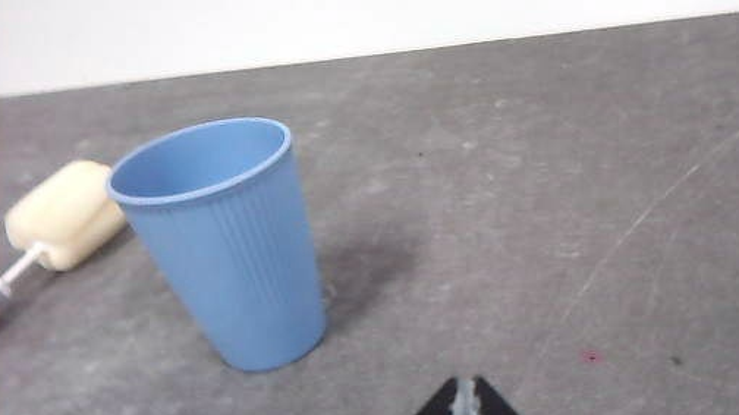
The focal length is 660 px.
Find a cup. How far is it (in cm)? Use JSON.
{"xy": [208, 194], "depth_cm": 26.6}
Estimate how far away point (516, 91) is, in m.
0.60
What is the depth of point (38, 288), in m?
0.44
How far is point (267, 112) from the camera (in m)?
0.66
